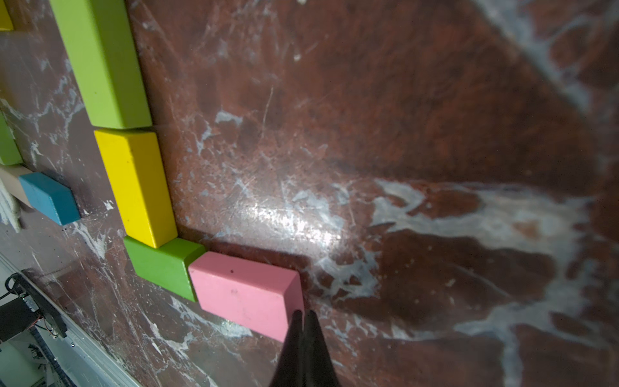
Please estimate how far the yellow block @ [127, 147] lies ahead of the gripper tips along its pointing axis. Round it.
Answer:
0.04 metres
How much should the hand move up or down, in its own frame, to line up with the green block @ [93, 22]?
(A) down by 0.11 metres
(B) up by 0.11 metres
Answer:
B
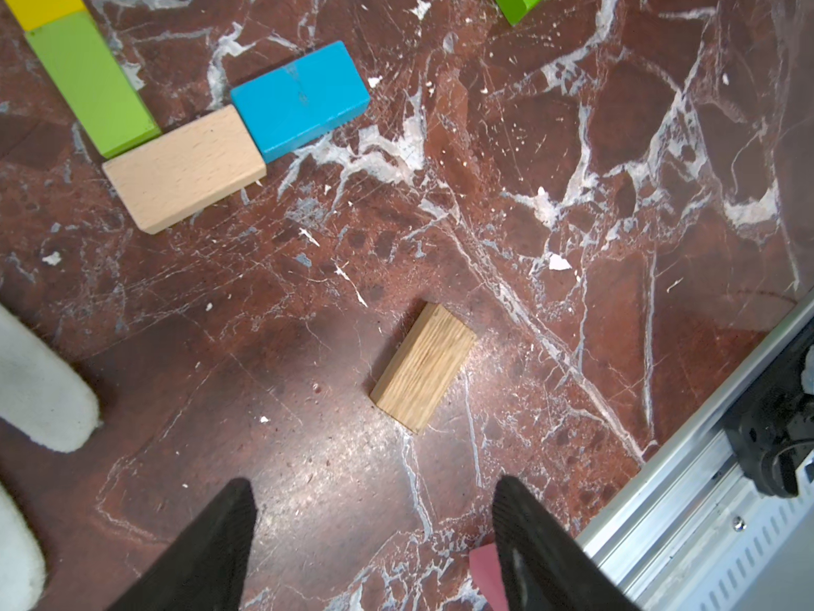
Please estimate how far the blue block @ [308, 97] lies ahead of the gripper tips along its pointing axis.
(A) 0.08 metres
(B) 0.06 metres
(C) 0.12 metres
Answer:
C
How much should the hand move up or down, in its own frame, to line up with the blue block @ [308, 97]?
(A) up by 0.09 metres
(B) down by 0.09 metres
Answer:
A
